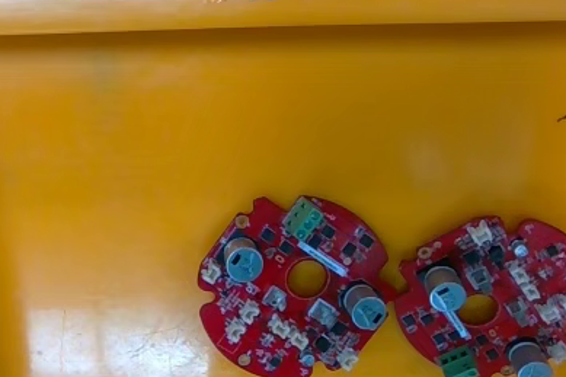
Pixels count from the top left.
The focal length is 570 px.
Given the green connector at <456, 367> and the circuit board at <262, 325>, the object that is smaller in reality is the green connector.
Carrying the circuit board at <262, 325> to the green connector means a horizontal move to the right in the frame.
